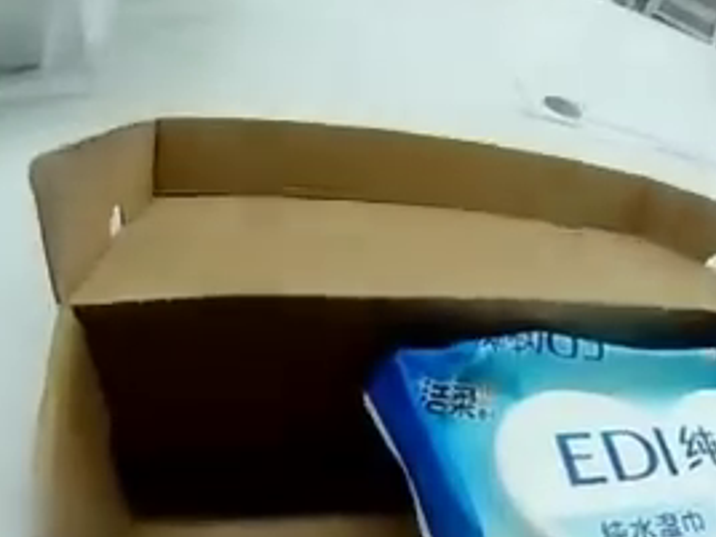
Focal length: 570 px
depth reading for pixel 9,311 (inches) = 10
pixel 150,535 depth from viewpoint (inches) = 7
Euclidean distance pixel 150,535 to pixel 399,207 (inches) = 8
